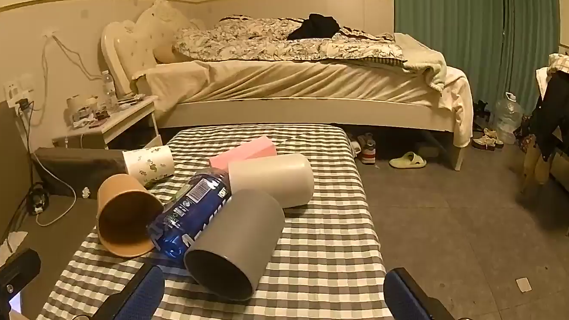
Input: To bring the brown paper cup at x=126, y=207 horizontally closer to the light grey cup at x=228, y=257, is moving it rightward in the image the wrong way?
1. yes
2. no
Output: 2. no
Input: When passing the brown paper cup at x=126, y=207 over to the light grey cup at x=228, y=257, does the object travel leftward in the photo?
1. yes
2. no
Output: 2. no
